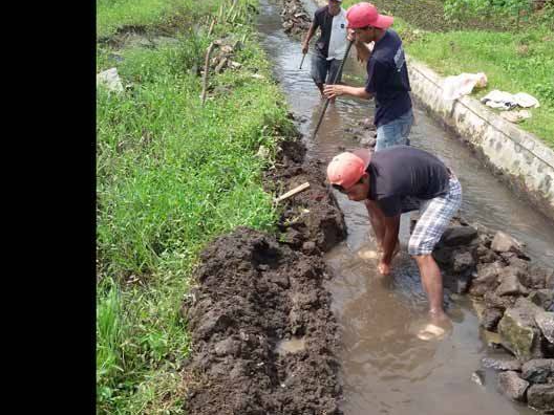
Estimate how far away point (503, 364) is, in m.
4.30
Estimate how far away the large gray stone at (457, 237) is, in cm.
557.8
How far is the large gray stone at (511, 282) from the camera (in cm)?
493.4
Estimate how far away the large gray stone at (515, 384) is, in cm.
402.3
